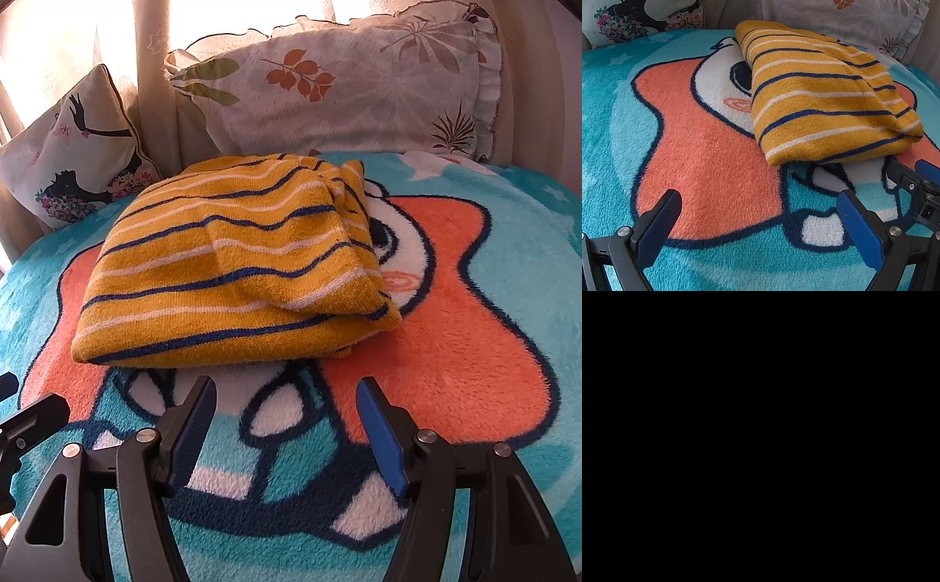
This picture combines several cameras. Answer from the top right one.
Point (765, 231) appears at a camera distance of 5 inches.
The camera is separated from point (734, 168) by 6 inches.
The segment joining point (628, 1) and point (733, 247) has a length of 17 inches.
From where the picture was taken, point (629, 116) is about 7 inches away.
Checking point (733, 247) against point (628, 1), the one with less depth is point (733, 247).
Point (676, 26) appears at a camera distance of 13 inches.
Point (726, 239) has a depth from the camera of 5 inches.
